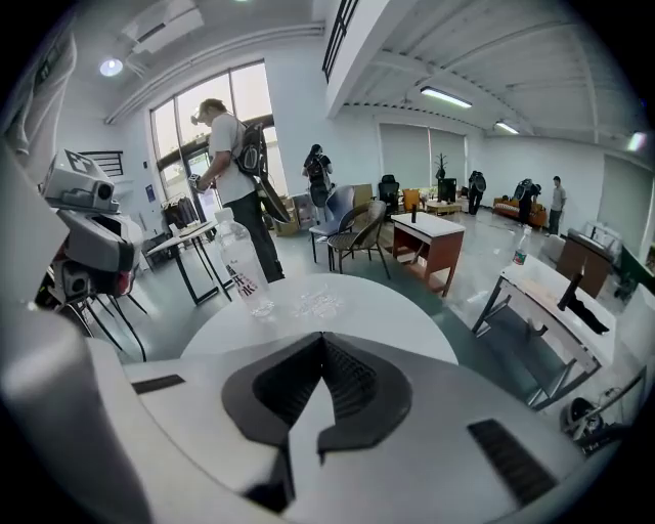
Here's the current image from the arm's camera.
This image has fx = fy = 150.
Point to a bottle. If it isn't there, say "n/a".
x=244, y=268
